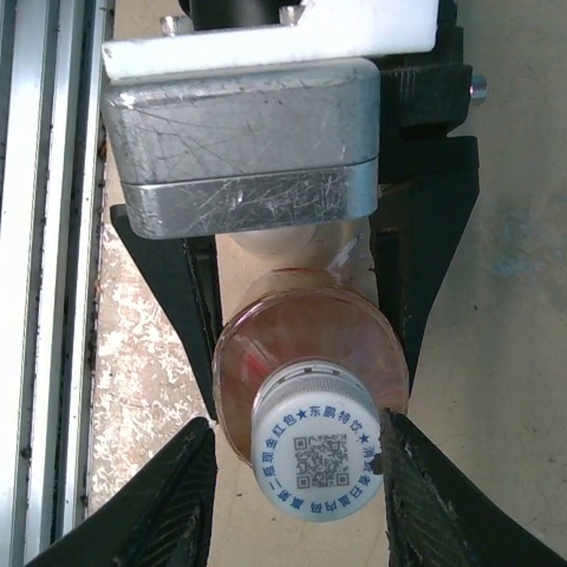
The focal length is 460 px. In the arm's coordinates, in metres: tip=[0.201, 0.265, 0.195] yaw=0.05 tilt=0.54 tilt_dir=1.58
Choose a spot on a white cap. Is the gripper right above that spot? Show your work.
White cap: pixel (315, 424)
Where the gripper would land: (297, 433)
Offset right in the picture ≈ 0.004 m
Offset up in the picture ≈ 0.002 m
Picture right, in the arm's axes = (cos(yaw), sin(yaw)) = (cos(0.05), sin(0.05)) = (0.999, 0.050)
Picture up, in the arm's axes = (-sin(yaw), cos(yaw)) = (-0.050, 0.999)
Move = offset right × picture right + offset up × picture up = 0.004 × (0.999, 0.050) + 0.002 × (-0.050, 0.999) = (0.004, 0.002) m
New position = tip + move = (0.201, 0.265) + (0.004, 0.002) = (0.205, 0.267) m
Length of the move = √(0.004² + 0.002²) = 0.004 m
Lined up (within 0.02 m)? 0.004 < 0.02, so yes
